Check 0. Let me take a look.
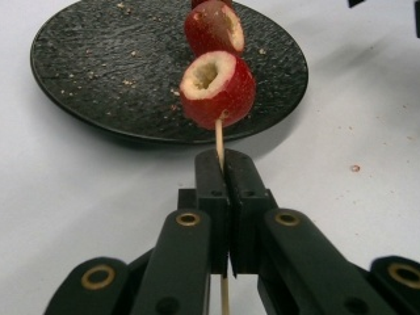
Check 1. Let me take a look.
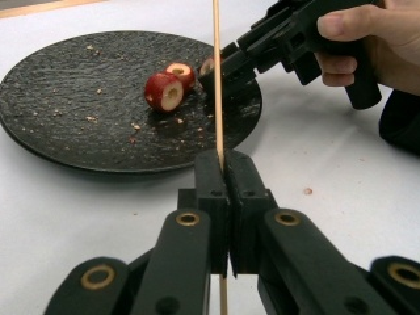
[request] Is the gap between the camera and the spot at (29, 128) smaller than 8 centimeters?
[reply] no
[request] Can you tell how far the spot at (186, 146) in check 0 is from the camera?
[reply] 18.7 centimeters
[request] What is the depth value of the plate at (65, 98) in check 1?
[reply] 22.2 centimeters
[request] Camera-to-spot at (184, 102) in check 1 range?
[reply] 24.4 centimeters
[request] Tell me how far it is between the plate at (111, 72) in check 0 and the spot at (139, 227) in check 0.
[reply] 12.0 centimeters
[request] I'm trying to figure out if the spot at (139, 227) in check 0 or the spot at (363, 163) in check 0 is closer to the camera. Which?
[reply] the spot at (139, 227) in check 0
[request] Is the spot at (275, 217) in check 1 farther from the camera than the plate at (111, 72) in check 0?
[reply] no
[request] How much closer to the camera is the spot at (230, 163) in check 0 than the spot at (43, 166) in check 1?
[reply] 8.9 centimeters
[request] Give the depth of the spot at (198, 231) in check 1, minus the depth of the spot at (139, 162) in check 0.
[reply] -10.6 centimeters
